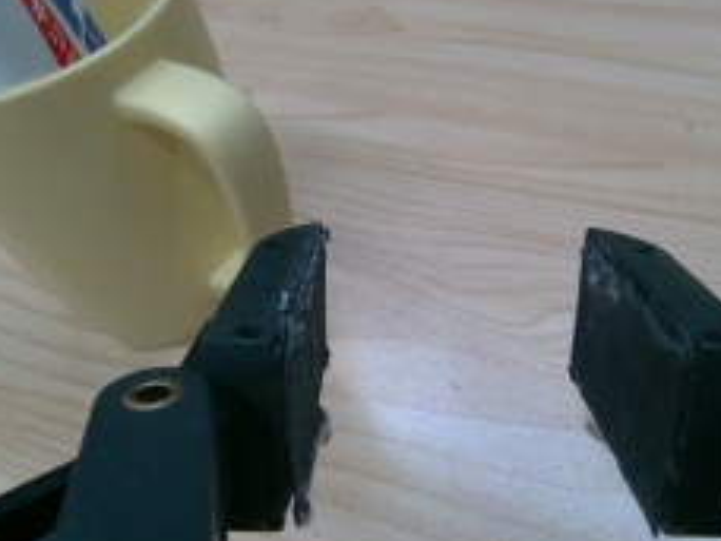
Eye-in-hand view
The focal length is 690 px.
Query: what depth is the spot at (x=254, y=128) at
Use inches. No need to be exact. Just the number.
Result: 6
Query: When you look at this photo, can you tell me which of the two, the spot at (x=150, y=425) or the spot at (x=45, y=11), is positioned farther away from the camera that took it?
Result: spot at (x=45, y=11)
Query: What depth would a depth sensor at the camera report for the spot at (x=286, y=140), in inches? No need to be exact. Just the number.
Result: 11
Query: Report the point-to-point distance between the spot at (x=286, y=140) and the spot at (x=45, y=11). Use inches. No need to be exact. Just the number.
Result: 6
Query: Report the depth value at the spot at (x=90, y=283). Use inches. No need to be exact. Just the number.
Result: 8
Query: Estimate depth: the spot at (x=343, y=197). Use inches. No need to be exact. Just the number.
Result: 10
